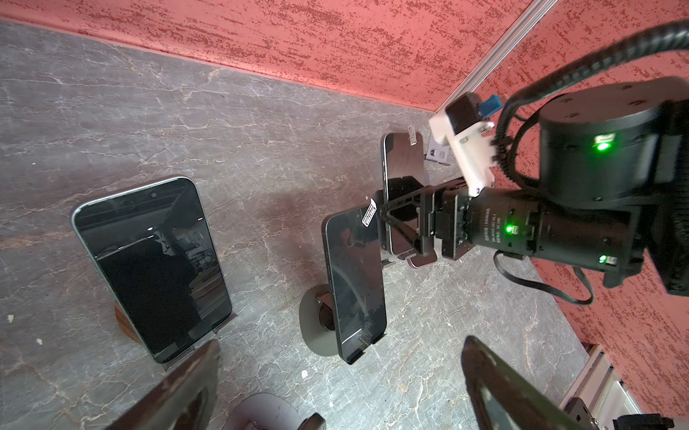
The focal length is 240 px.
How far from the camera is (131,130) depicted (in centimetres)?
31.9

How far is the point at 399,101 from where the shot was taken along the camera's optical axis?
2.433ft

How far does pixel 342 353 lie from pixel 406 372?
0.14 metres

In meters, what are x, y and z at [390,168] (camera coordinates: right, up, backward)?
(0.059, 0.050, -0.296)

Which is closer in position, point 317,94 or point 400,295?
point 400,295

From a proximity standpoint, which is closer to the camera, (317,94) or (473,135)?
(473,135)

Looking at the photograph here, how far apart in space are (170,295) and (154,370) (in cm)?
8.6

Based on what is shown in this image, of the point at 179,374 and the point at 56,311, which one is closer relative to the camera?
the point at 179,374

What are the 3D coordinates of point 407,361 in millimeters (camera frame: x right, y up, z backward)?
(91, -195, -341)

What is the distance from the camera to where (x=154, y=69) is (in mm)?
379

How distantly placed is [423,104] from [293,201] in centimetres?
61.8

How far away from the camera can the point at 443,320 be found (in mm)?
406

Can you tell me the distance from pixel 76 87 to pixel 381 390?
1.751ft

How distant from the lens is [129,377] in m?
0.21

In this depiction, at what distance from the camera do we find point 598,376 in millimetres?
525

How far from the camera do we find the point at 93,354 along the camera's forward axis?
0.21 m

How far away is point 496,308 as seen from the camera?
0.48 meters

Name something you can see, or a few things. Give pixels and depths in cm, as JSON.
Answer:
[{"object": "stickered phone", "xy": [354, 283], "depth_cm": 24.9}]
